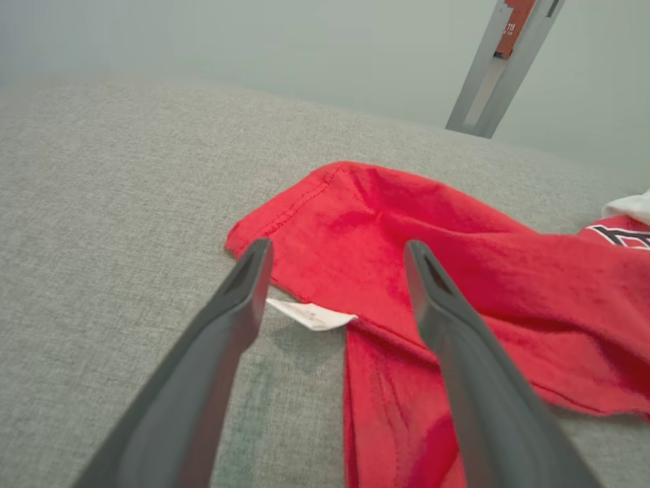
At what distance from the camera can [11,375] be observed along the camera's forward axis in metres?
0.127

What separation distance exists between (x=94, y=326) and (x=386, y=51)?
0.595 m

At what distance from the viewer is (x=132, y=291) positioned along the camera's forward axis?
15.7 centimetres

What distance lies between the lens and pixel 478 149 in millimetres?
324

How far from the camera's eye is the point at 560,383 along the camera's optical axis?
135mm

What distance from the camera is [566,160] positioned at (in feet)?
1.130

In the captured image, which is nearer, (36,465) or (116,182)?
(36,465)

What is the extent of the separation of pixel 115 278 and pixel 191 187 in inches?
2.96

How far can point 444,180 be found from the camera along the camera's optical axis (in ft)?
0.849

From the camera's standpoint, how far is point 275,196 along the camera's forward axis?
0.707 feet

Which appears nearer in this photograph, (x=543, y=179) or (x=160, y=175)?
(x=160, y=175)

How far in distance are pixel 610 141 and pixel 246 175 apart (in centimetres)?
75.1

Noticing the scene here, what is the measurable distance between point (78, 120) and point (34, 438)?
0.768ft

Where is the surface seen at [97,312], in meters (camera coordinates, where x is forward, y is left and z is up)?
(0.148, 0.103, -0.031)

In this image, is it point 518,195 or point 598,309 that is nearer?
point 598,309

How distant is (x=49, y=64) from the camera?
0.624 metres

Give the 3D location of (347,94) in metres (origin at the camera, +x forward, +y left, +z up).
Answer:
(0.617, -0.044, 0.287)

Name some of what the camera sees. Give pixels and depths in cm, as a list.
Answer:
- small white tag [311, 314]: 14.7 cm
